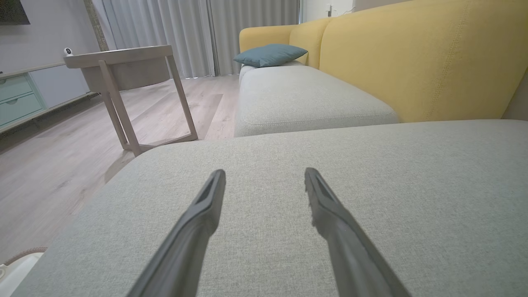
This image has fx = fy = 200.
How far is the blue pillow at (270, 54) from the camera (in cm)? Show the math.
Actual size ≈ 63.9 cm
Edge pixels: (234, 58), (307, 52)
Size in the image = √((307 - 234)² + (58 - 52)²) = 73 px
Depth = focal length × actual size / size in the image = 200 × 63.9 / 73 = 175.1 cm
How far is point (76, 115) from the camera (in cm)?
203.4
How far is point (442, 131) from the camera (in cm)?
41.8
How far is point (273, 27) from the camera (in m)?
2.573
